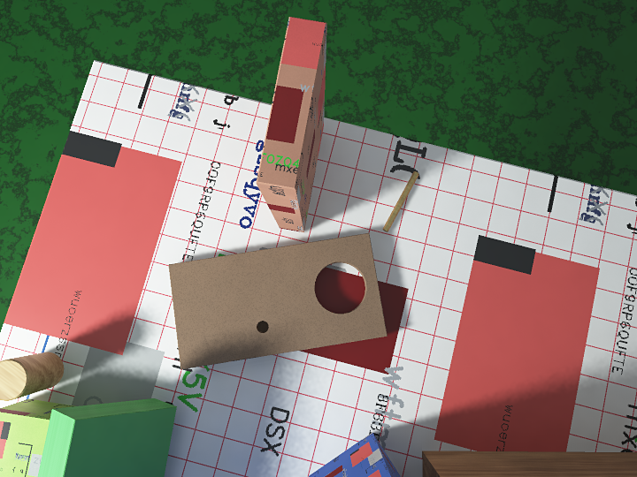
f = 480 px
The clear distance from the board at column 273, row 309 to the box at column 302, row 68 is 1.1 cm.
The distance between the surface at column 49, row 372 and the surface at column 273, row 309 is 19.0 cm.
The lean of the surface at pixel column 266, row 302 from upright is 90 degrees.
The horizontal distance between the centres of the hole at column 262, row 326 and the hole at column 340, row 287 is 7.5 cm.
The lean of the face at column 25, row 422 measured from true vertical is 90 degrees.
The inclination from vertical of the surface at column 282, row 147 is 90 degrees.
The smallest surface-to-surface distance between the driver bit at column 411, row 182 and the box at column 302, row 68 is 6.9 cm.
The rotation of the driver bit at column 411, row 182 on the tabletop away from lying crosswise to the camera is 61 degrees.
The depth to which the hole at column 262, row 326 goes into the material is 1.0 cm.
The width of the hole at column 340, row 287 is 4.5 cm.
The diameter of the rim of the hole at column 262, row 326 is 1.0 cm.
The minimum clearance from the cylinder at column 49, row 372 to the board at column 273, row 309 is 10.3 cm.
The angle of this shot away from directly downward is 8 degrees.
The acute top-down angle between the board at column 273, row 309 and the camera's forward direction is 81 degrees.
